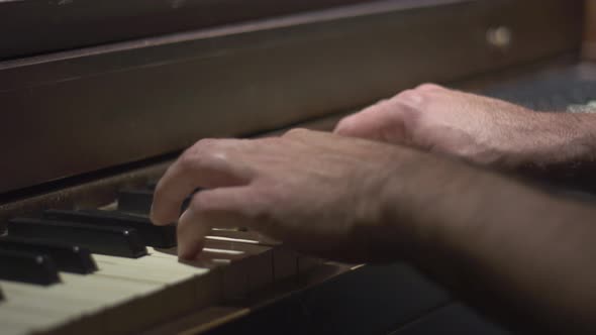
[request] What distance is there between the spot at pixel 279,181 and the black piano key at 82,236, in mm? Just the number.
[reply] 116
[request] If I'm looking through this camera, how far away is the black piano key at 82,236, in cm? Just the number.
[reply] 68.4
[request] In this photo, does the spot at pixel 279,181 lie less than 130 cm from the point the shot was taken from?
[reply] Yes
